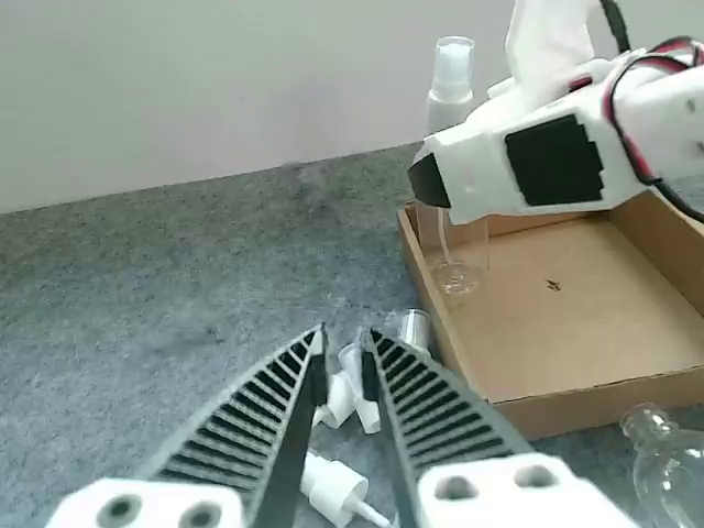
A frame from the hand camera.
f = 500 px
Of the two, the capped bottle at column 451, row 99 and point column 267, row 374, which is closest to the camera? point column 267, row 374
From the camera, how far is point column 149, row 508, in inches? 2.8
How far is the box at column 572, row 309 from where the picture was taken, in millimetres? 291
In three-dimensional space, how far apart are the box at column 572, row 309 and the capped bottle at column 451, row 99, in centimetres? 14.3
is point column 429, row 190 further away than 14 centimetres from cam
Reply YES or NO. YES
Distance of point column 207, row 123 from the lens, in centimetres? 43.2
